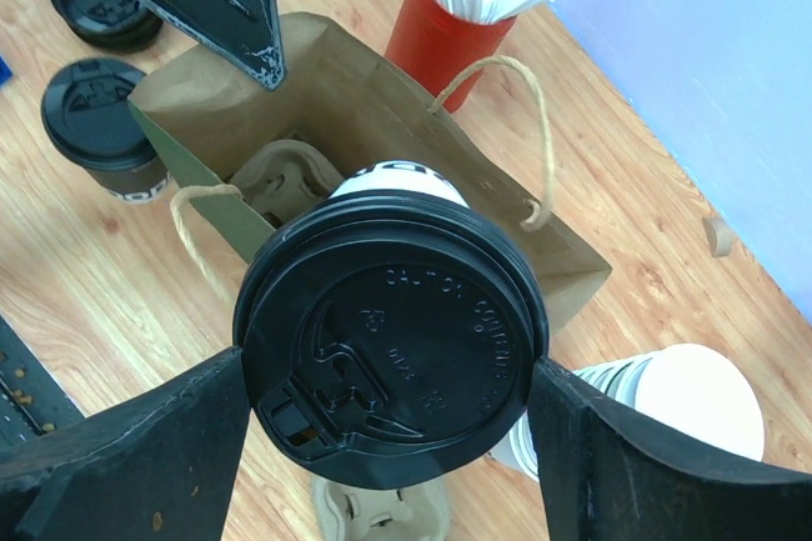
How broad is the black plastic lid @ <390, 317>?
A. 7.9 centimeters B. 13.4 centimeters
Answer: A
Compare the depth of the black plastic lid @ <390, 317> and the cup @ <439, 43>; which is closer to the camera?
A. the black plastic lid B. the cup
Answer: A
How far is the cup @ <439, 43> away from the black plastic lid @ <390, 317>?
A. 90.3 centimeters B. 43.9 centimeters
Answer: B
